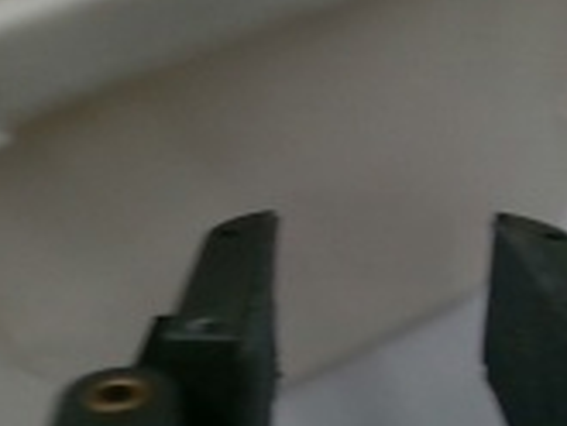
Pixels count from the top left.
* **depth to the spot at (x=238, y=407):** 0.077 m
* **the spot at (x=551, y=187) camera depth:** 0.176 m
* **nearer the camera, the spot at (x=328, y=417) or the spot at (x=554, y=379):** The spot at (x=554, y=379)
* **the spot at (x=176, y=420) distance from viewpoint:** 0.070 m
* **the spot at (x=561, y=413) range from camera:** 0.080 m
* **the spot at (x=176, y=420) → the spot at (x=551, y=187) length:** 0.132 m
